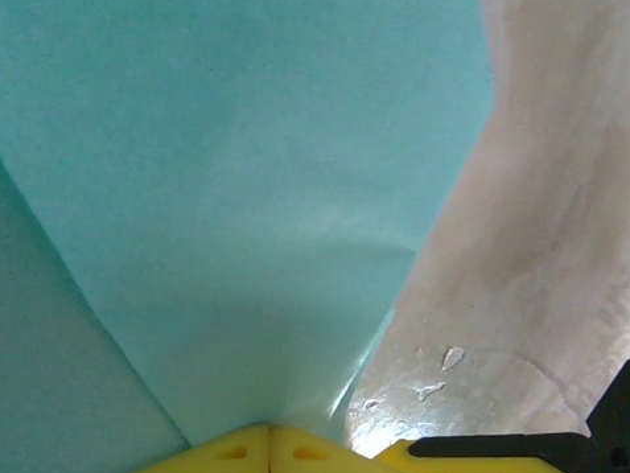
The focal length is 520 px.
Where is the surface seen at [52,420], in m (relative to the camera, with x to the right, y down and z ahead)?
(-0.033, 0.023, 0.062)

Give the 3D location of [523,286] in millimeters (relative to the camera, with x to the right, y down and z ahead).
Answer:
(57, 14, 149)

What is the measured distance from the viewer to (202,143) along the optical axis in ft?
0.209

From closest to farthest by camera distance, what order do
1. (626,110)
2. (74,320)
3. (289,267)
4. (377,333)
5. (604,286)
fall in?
(74,320) < (289,267) < (377,333) < (626,110) < (604,286)

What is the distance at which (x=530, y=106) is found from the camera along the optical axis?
11.8 centimetres

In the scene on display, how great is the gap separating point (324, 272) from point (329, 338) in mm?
15

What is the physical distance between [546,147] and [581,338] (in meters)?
0.107

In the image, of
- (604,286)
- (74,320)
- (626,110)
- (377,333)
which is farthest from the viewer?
(604,286)

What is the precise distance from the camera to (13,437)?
59 millimetres

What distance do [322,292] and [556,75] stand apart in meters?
0.076

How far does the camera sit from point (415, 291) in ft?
0.363

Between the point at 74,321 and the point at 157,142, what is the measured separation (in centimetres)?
2.4

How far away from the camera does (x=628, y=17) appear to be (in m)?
0.135

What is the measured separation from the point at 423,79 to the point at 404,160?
0.013 metres

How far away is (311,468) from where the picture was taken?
7.4 cm

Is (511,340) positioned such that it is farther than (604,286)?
No

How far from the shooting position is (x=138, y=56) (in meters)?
0.055

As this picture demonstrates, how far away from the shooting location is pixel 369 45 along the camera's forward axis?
78mm

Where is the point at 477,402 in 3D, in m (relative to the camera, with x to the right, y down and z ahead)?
(0.048, 0.049, 0.156)

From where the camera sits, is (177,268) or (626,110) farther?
(626,110)

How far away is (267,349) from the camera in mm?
84

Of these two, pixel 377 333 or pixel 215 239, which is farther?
pixel 377 333

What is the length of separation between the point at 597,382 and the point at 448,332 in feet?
0.531
